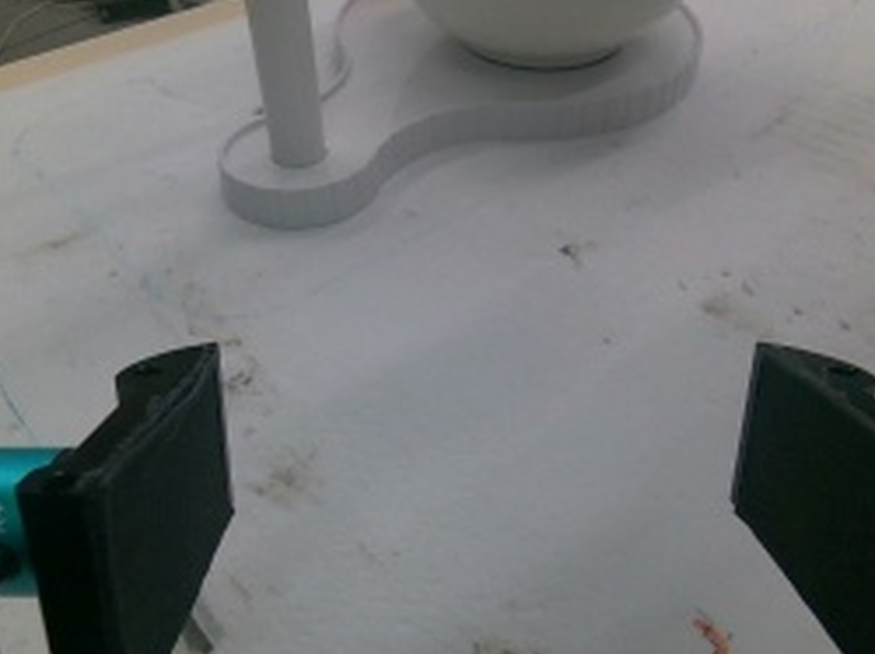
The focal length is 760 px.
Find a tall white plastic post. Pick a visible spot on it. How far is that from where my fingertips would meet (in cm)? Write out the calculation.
Where the fingertips would meet: at (485, 427), depth ≈ 11.2 cm
Tall white plastic post: at (285, 40), depth ≈ 24.1 cm
Ahead = object depth - fingertip depth = 24.1 - 11.2 = 12.9 cm
Right of the fingertips ≈ -5.1 cm
Down from the fingertips ≈ -11.6 cm
Total distance = √(ahead² + right² + down²) = √(12.9² + (-5.1)² + (-11.6)²) = 18.1 cm
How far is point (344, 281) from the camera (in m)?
0.25
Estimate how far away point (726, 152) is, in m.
0.30
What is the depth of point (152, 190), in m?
0.28
